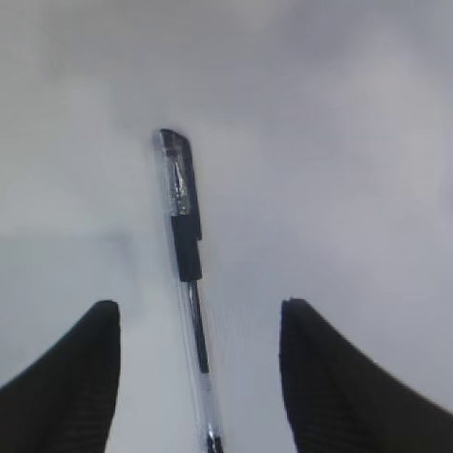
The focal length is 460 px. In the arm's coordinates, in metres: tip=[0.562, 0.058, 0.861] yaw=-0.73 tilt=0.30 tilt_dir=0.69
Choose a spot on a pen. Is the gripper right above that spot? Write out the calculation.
Pen: at (184, 245)
Spot straight below the gripper: (190, 271)
Offset right in the picture ~ -0.002 m
Offset up in the picture ~ 0.011 m
Picture right, in the arm's axes = (cos(yaw), sin(yaw)) = (cos(-0.73), sin(-0.73)) = (0.745, -0.667)
Picture up, in the arm's axes = (-sin(yaw), cos(yaw)) = (0.667, 0.745)
Move = offset right * picture right + offset up * picture up = -0.002 * (0.745, -0.667) + 0.011 * (0.667, 0.745) = (0.006, 0.010) m
Target = tip + move = (0.562, 0.058) + (0.006, 0.010) = (0.568, 0.068) m
Length of the move = sqrt(0.006**2 + 0.010**2) = 0.012 m
Lined up (within 0.02 m)? 0.012 < 0.02, so yes
